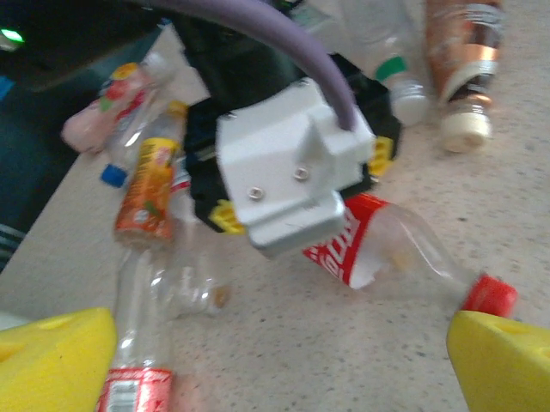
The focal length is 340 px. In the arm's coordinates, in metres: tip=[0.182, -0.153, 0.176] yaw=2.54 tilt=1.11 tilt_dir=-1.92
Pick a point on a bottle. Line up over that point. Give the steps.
Bottle: pixel (381, 29)
Where the gripper would land: (397, 383)
Gap right in the image ≈ 0.050 m (measured in the arm's xy plane; from this camera angle, the point appears left of the landing spot)
Gap up in the image ≈ 0.276 m
Image right, in the arm's axes = (cos(yaw), sin(yaw)) = (cos(2.54), sin(2.54)) = (-0.824, 0.566)
Image up, in the arm's axes = (-sin(yaw), cos(yaw)) = (-0.566, -0.824)
Move = gap right * image right + gap up * image up = 0.050 * (-0.824, 0.566) + 0.276 * (-0.566, -0.824) = (-0.197, -0.199) m
Target = tip + move = (0.182, -0.153) + (-0.197, -0.199) = (-0.015, -0.352) m
Distance to move = sqrt((-0.197)^2 + (-0.199)^2) = 0.280 m
Lined up before the move (within 0.02 m)? 0.280 >= 0.02, so no
